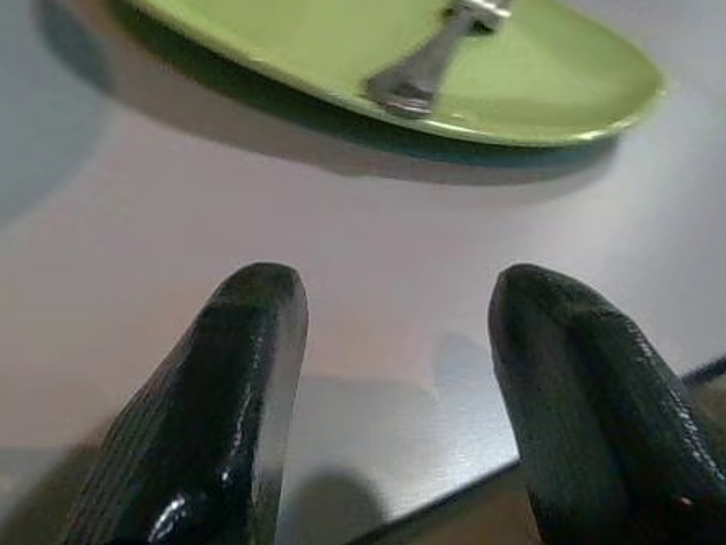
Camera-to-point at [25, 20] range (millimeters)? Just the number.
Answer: 174
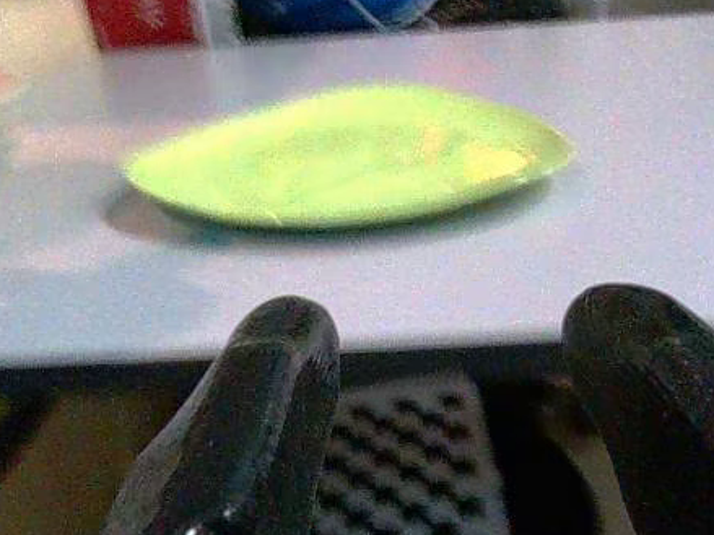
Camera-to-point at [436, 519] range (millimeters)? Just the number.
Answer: 691
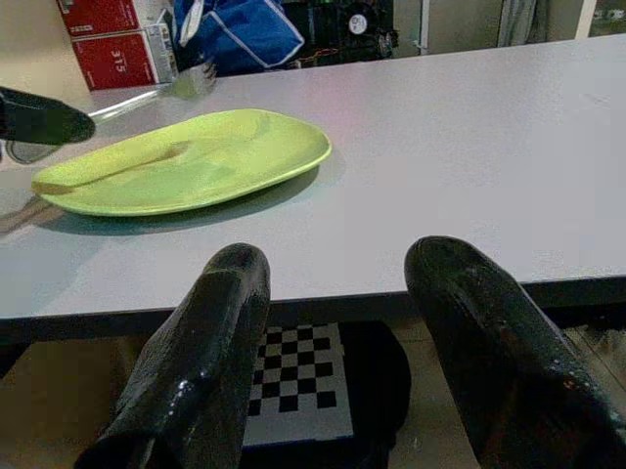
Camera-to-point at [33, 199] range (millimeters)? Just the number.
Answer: 305
